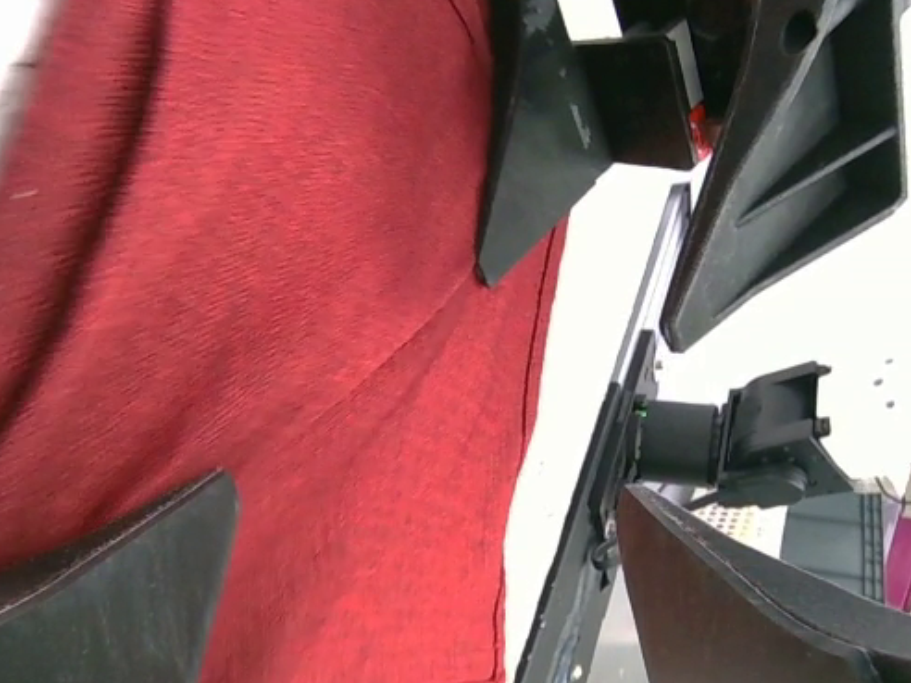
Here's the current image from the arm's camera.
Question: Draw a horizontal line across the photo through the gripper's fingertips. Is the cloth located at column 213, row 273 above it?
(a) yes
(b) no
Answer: a

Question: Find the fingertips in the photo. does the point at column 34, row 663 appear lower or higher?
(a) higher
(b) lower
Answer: b

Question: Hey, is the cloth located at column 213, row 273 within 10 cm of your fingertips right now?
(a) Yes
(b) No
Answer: a

